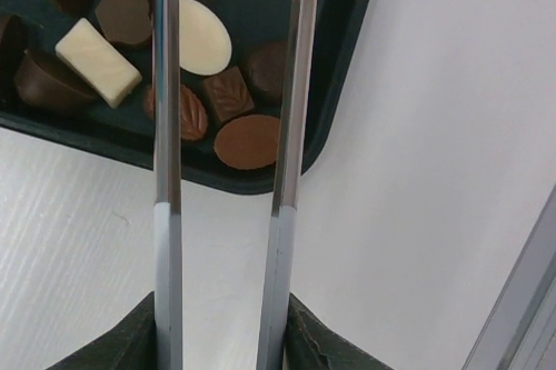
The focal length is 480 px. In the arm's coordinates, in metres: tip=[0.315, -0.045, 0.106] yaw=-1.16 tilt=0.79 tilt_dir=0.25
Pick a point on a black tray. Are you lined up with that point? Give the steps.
Black tray: at (111, 132)
Where the gripper would land if it went straight down: (191, 256)
Gap right in the picture ≈ -0.037 m
Gap up in the picture ≈ 0.060 m
Picture right, in the arm's axes = (cos(yaw), sin(yaw)) = (cos(-1.16), sin(-1.16)) = (0.399, -0.917)
Picture up, in the arm's axes = (-sin(yaw), cos(yaw)) = (0.917, 0.399)
Move = gap right * picture right + gap up * picture up = -0.037 * (0.399, -0.917) + 0.060 * (0.917, 0.399) = (0.040, 0.058) m
Goal = tip + move = (0.315, -0.045) + (0.040, 0.058) = (0.355, 0.013) m
Length of the move = sqrt(0.040^2 + 0.058^2) = 0.070 m
Lined up (within 0.02 m)? 0.070 >= 0.02, so no
